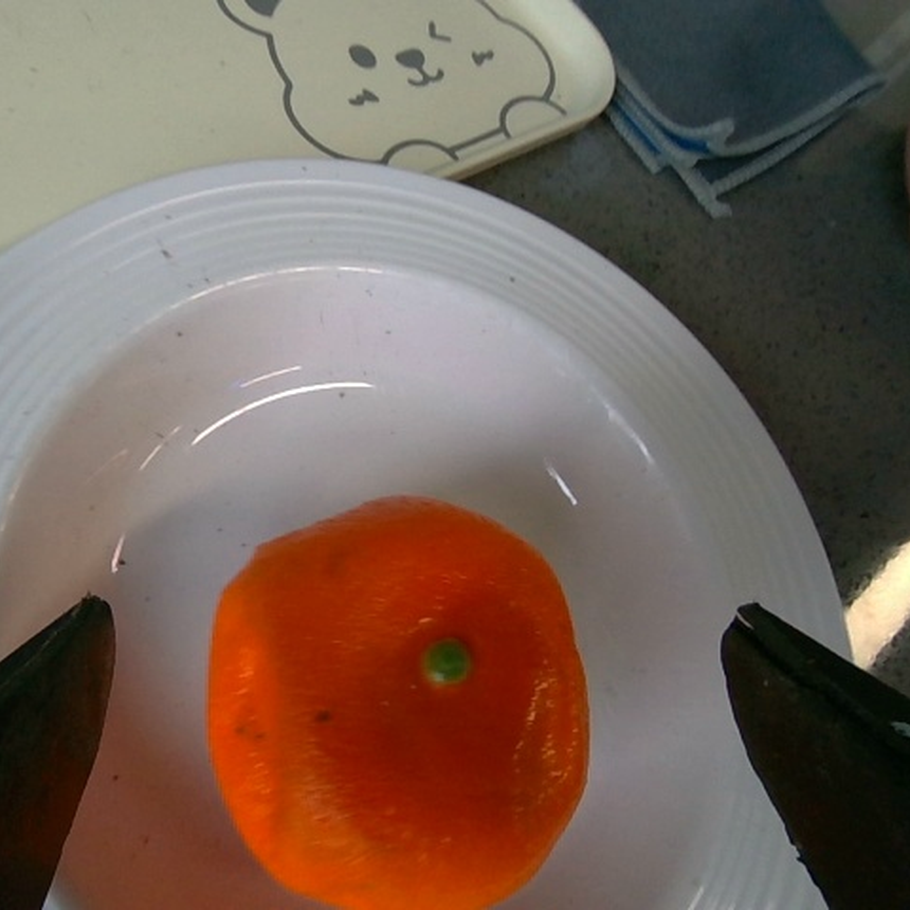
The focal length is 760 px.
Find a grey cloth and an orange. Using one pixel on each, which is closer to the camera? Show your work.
Grey cloth: at (730, 84), depth ≈ 28.5 cm
Orange: at (397, 715), depth ≈ 11.2 cm
Compare the depths: 11.2 < 28.5
Closer to the camera: orange
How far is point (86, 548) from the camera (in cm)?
15.4
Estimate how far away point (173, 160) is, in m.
0.212
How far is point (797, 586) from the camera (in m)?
0.176
